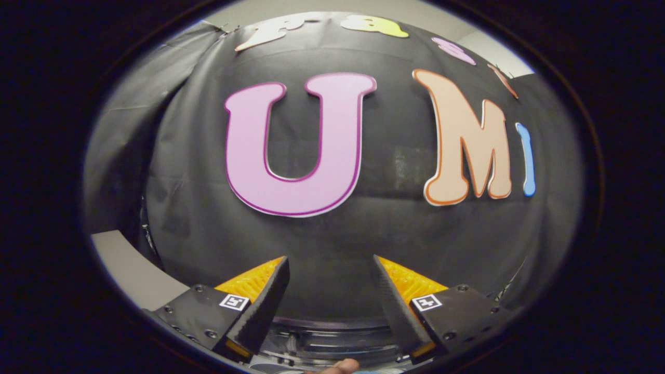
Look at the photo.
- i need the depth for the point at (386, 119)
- around 26.3 cm
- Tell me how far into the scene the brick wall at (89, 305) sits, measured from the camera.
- I don't see any brick wall in this image.
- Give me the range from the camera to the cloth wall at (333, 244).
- around 31.0 cm
